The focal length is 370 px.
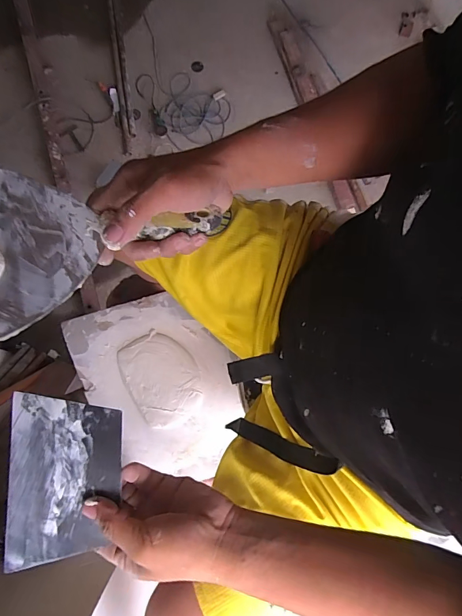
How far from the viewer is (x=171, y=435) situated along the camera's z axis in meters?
0.873

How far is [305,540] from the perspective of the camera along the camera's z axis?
31.9 cm

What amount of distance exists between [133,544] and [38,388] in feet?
4.555

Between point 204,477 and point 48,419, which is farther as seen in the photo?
point 204,477

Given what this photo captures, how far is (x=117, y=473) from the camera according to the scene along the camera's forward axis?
0.338 m

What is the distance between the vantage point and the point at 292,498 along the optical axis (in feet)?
1.448

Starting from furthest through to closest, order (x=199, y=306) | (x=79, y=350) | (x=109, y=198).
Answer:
1. (x=79, y=350)
2. (x=199, y=306)
3. (x=109, y=198)

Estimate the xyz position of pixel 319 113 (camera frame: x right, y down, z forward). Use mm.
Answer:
(79, -175, 334)

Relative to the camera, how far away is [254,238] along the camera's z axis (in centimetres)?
47.4

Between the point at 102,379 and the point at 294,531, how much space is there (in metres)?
0.632

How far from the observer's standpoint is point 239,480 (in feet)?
1.619

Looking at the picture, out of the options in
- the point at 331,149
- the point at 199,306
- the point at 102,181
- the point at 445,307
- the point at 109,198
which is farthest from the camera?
the point at 102,181

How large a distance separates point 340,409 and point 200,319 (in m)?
0.284

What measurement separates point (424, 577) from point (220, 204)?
348mm

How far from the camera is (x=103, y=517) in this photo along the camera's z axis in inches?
12.39

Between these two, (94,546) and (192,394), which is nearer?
(94,546)

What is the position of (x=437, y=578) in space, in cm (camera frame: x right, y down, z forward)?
(15.8, 20.8, 30.1)

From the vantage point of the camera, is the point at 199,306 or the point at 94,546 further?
the point at 199,306

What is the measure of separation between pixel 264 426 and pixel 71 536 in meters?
0.265

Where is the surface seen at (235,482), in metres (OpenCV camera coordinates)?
(0.005, 0.230, 0.498)

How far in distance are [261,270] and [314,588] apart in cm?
32.6

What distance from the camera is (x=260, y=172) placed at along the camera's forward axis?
0.339m

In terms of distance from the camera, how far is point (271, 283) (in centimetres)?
48.6
